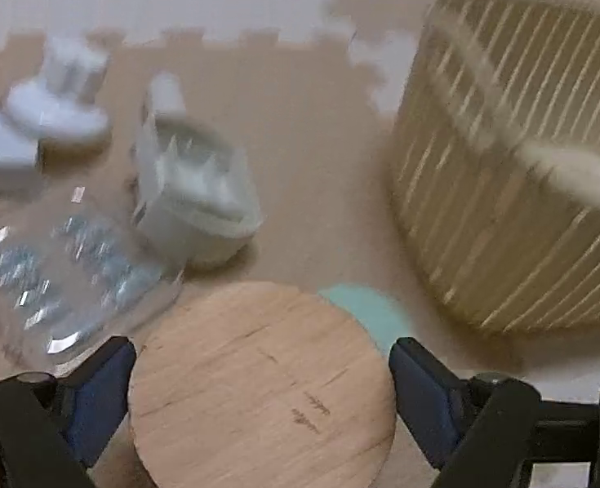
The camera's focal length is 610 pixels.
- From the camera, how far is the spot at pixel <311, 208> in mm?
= 280
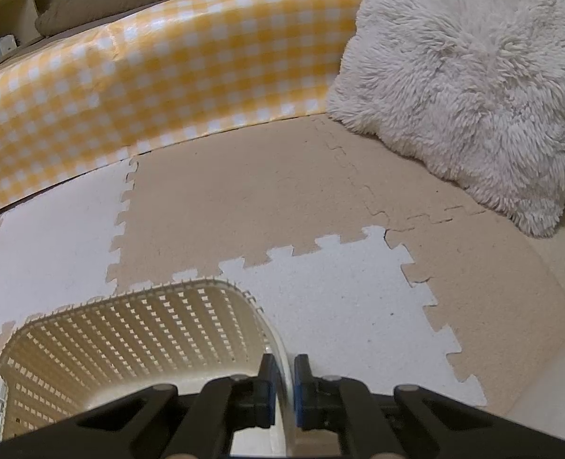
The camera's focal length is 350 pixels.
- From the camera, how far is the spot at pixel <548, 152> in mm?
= 265
